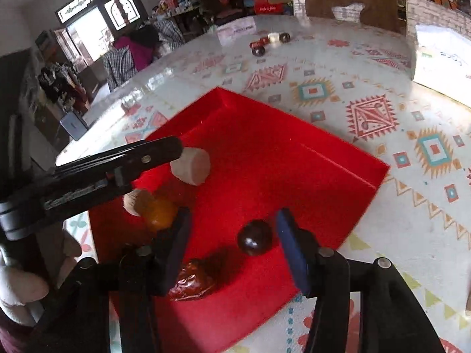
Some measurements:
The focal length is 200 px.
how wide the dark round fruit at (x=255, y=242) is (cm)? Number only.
2.5
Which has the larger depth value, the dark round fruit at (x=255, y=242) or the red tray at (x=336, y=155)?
red tray
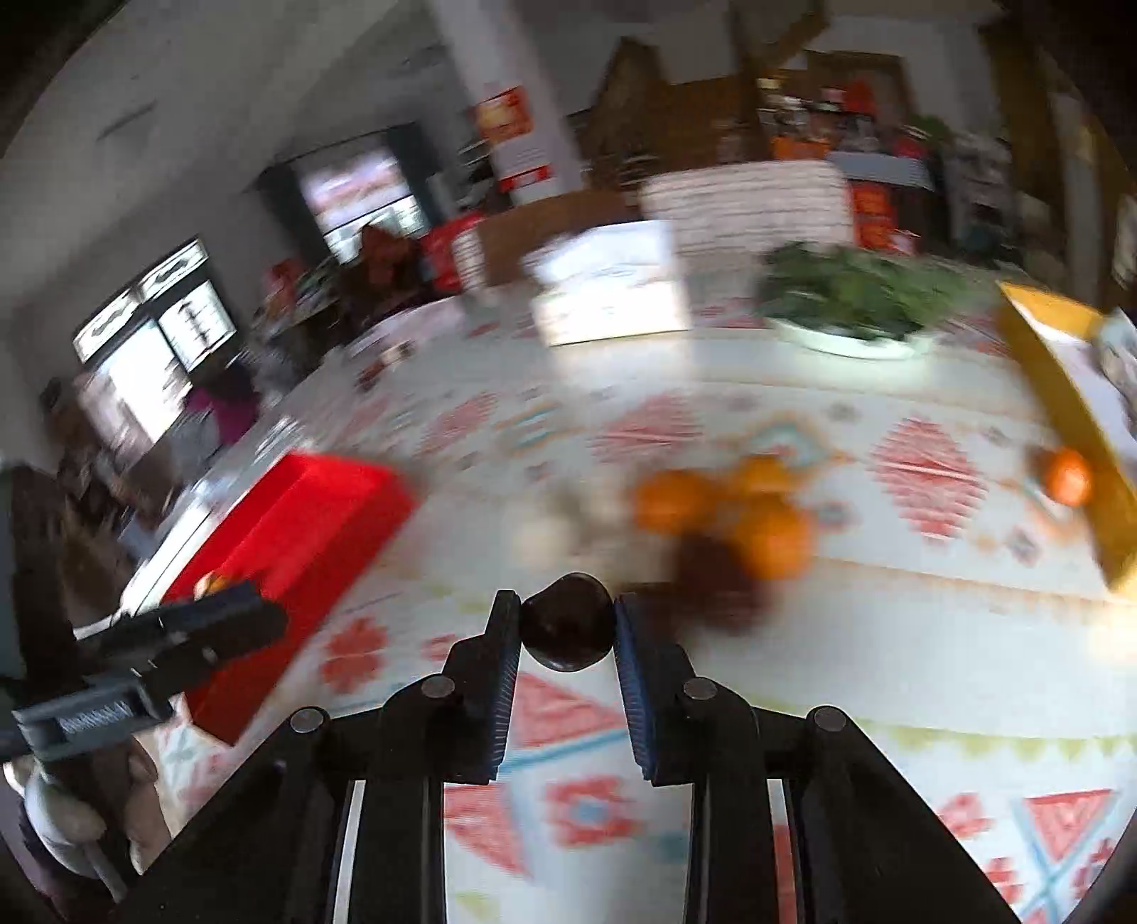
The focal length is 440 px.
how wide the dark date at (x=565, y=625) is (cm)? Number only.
2.8
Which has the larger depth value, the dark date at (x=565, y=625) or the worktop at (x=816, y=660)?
worktop
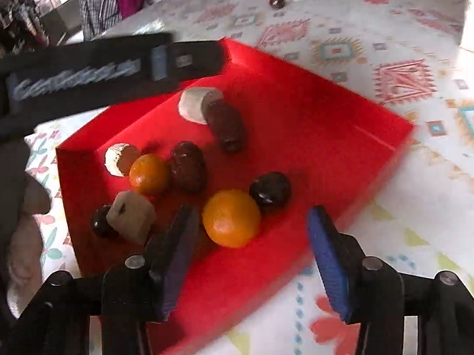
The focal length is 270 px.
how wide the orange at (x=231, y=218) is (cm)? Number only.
3.4
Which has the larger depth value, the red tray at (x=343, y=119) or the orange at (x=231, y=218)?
red tray
